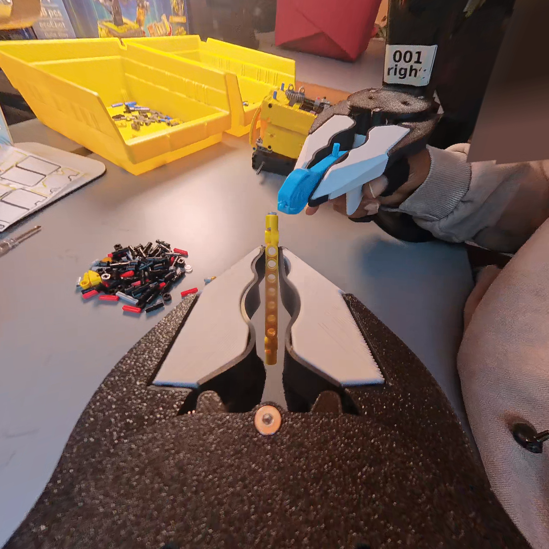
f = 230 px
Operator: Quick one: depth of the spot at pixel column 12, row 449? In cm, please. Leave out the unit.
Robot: 14.4
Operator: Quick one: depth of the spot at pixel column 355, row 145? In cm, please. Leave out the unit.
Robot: 21.4
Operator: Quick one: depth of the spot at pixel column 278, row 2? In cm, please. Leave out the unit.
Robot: 74.6
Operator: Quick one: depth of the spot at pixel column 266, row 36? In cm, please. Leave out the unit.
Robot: 99.8
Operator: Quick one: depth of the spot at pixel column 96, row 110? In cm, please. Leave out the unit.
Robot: 27.8
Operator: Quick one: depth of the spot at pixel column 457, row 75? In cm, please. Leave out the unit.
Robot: 78.9
